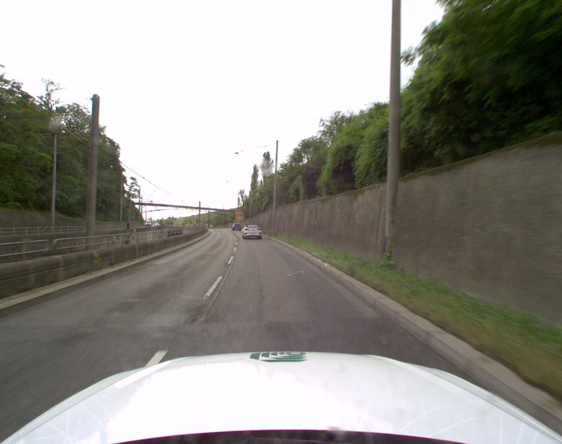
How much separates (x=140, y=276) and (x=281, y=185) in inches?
1291

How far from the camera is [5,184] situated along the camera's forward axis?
1297 inches

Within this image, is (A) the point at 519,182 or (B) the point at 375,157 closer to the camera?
(A) the point at 519,182

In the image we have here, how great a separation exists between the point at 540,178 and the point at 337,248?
34.4ft

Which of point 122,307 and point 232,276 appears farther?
point 232,276

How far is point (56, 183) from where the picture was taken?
4148 cm

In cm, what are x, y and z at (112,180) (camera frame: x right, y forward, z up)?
(-3383, 6764, 828)

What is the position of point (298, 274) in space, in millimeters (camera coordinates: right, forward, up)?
(497, 10159, -1538)

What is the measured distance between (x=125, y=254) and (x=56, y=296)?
18.0ft

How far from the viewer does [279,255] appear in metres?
16.1

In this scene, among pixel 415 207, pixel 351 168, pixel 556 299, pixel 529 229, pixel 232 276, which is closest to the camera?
pixel 556 299

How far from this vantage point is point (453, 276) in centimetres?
641

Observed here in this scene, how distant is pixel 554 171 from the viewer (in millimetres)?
4503

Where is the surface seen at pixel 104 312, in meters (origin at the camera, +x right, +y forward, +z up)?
(-3.09, 5.89, -1.56)

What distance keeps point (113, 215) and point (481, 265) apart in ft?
243

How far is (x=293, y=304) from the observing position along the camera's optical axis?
6477 millimetres

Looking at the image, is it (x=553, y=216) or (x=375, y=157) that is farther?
(x=375, y=157)

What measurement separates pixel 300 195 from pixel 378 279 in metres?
27.2

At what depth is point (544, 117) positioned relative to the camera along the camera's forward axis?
7.25 metres

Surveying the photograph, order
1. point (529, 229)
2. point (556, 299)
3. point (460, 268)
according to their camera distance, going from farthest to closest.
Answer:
point (460, 268) → point (529, 229) → point (556, 299)

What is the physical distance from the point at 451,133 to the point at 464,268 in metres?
5.43

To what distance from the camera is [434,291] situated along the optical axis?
5595mm

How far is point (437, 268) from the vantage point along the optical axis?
7036 millimetres
